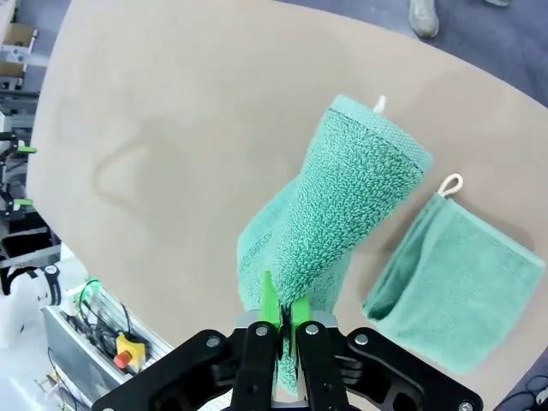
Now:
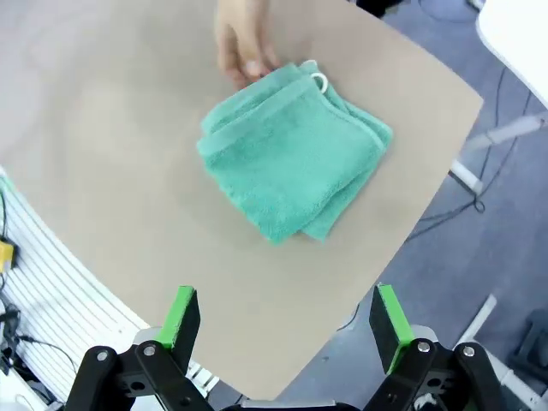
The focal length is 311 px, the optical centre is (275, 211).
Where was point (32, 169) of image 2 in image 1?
[150, 303]
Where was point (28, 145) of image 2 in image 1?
[136, 278]
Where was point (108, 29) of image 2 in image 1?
[180, 145]
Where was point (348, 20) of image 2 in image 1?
[484, 98]
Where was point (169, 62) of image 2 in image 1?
[274, 190]
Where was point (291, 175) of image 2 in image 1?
[443, 329]
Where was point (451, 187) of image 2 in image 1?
out of view
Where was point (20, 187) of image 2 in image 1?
[141, 318]
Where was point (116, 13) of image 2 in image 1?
[181, 121]
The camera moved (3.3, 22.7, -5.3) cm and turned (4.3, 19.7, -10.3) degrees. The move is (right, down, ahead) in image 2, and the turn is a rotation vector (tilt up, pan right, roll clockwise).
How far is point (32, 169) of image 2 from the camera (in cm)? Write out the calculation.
Same point in image 1: (150, 303)
Lens distortion: too large to triangulate
Depth ≈ 45.8 cm
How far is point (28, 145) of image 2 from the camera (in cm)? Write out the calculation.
Same point in image 1: (136, 278)
Lens distortion: too large to triangulate
Depth ≈ 45.9 cm
